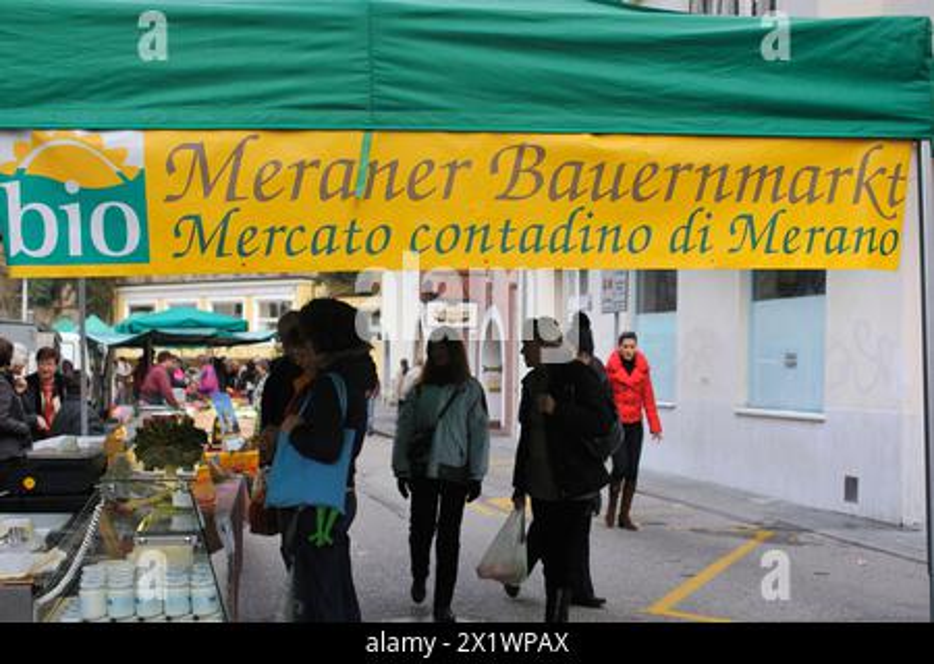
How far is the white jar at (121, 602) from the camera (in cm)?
414.1
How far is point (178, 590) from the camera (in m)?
4.21
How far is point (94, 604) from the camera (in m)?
4.12
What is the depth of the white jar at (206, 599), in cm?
425.0
